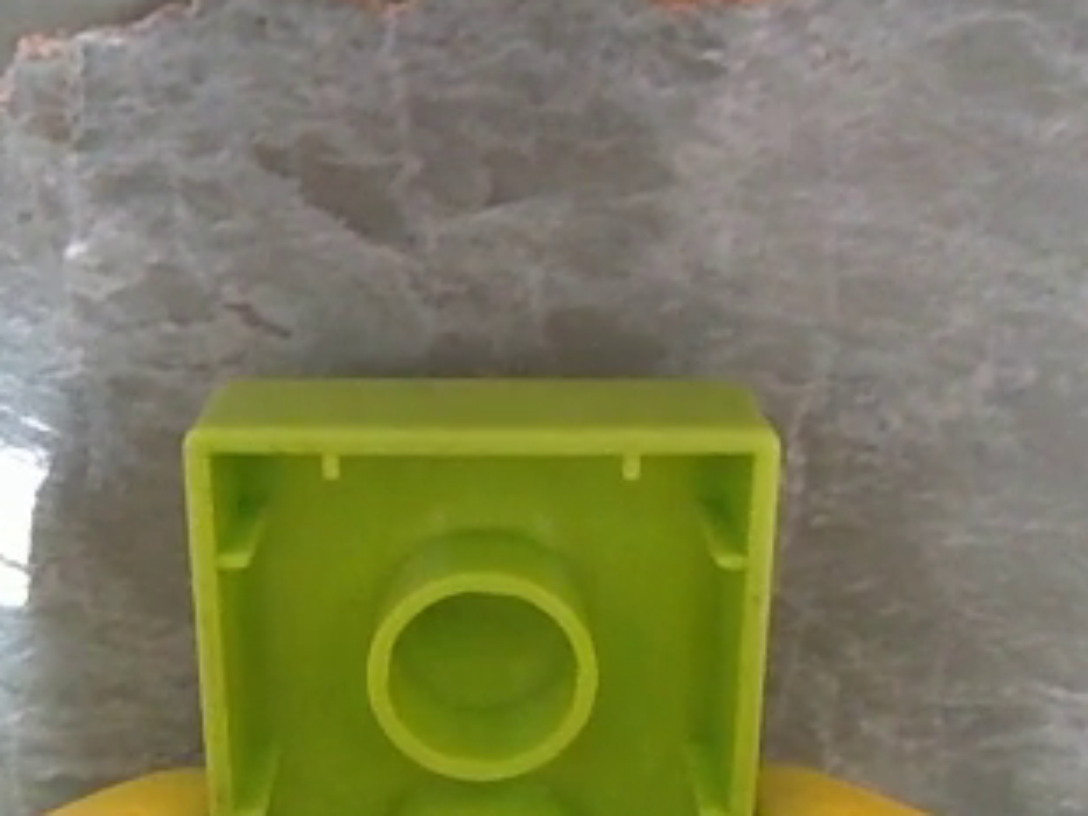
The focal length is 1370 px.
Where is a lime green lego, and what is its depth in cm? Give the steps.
Location: (484, 593)
Opposite edges: (211, 777), (753, 777)
Size in the image = 753 - 211 = 542 px
Actual size ~ 3.2 cm
Depth = focal length * actual size / size in the image = 1370 * 3.2 / 542 = 8.1 cm
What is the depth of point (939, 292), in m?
0.085
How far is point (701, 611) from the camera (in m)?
0.083
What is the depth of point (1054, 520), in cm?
8.9
